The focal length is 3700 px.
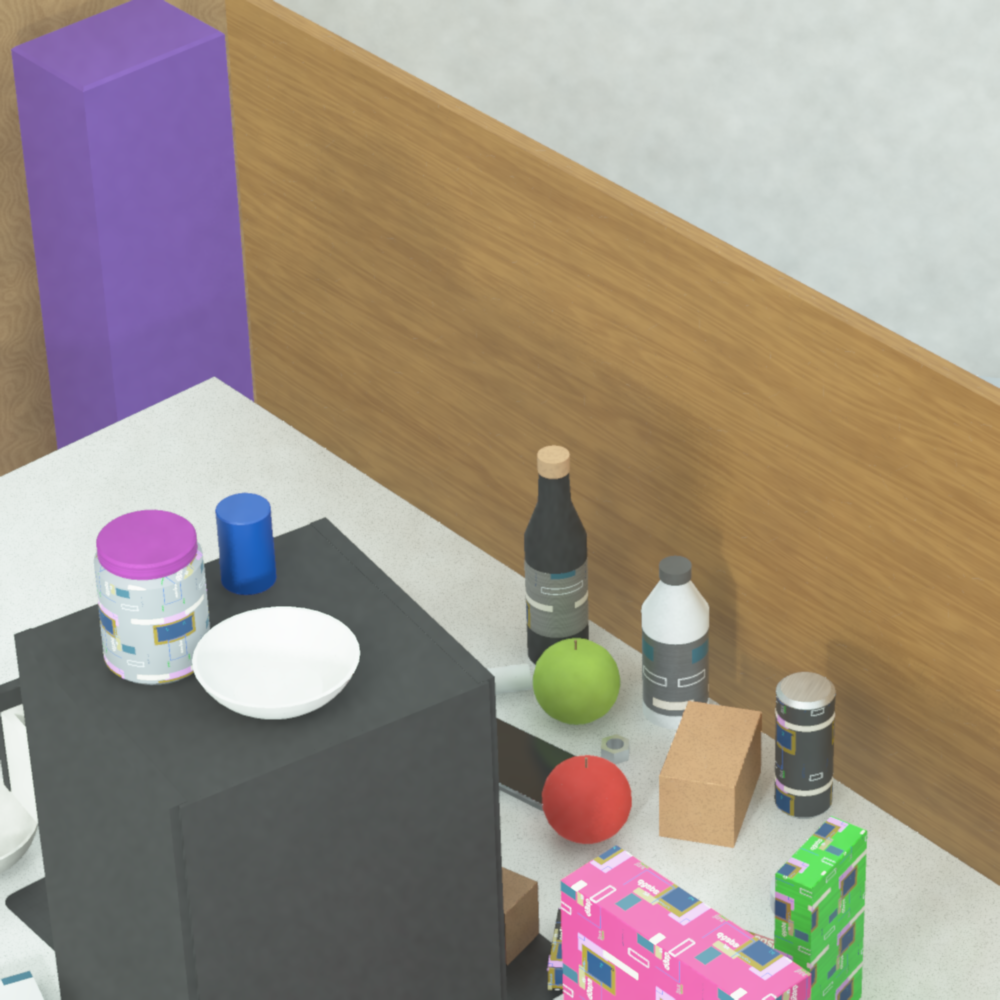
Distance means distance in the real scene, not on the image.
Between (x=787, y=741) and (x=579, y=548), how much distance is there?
304 millimetres

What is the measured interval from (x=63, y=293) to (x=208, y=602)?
4.773 feet

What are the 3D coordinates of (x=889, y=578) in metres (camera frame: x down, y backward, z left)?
(0.071, -3.338, -0.351)

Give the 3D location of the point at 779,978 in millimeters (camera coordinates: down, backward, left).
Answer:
(356, -2755, -208)

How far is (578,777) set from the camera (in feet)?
10.879

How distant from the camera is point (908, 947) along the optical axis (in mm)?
3226

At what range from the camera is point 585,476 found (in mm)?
3651

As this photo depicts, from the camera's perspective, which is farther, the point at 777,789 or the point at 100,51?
the point at 100,51

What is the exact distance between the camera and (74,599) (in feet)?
12.094

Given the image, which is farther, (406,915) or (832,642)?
(832,642)

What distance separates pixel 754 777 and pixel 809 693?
0.129 metres

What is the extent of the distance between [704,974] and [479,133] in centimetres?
107.7

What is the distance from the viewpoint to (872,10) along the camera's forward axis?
5.298m

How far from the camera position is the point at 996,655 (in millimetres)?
3263

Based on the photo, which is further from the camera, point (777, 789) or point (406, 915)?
point (777, 789)

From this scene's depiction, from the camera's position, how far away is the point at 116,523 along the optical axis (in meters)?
2.897

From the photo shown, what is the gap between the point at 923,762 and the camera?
3.409 metres
